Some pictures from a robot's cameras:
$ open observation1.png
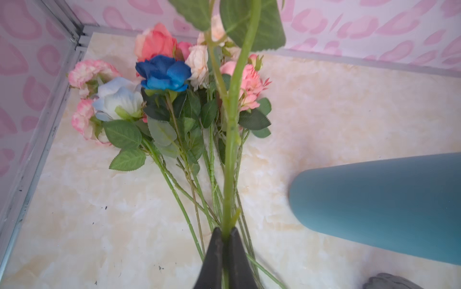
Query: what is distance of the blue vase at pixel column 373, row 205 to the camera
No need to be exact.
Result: 14 centimetres
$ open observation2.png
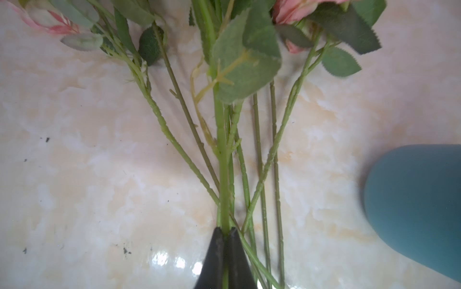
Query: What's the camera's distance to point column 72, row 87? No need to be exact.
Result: 17 centimetres
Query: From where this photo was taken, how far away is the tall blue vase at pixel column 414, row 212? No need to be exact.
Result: 12 centimetres
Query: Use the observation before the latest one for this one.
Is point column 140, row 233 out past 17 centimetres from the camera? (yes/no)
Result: yes
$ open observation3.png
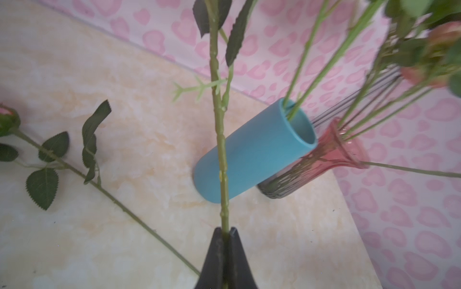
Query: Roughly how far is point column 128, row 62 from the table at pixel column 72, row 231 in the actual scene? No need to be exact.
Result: 32 centimetres
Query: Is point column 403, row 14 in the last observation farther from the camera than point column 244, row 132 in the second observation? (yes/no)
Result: yes
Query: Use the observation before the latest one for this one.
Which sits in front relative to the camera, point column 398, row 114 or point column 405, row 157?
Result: point column 405, row 157
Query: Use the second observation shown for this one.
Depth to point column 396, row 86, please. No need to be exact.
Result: 17 centimetres
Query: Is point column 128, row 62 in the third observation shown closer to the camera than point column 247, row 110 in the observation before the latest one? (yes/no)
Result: no
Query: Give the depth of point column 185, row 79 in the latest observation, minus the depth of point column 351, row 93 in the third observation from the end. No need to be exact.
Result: 8 centimetres
